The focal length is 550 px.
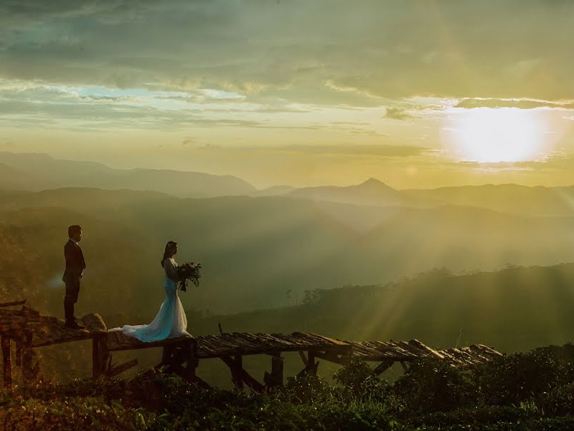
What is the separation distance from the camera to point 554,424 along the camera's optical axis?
8.15m

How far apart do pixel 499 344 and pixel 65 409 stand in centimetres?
7878

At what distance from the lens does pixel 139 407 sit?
8.37m

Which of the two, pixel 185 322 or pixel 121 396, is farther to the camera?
pixel 185 322

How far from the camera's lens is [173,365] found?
1336 centimetres

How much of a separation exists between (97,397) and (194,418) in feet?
5.77

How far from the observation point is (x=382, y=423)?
7.76m

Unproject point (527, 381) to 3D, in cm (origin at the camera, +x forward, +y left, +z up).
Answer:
(1151, -504, -347)

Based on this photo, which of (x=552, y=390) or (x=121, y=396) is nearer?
(x=121, y=396)

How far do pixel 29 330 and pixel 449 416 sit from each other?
27.7 ft

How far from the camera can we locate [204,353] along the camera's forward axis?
13.9 metres

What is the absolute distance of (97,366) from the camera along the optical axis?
1243 centimetres

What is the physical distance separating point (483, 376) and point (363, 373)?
2590mm

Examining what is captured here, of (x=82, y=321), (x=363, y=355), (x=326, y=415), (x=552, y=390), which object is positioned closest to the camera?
(x=326, y=415)

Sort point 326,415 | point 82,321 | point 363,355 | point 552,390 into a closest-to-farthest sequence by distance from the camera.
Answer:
1. point 326,415
2. point 552,390
3. point 82,321
4. point 363,355

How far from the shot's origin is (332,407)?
8210 mm

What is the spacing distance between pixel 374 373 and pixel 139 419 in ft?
22.8

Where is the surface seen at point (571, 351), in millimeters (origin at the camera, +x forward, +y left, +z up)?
(14266, -7375, -3528)

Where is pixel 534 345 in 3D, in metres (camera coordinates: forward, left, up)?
(72.16, -32.43, -17.01)

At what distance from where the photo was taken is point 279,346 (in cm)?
1533

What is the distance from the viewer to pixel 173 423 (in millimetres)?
7573

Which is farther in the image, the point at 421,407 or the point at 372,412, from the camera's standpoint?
the point at 421,407

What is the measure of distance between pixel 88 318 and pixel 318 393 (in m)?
5.94
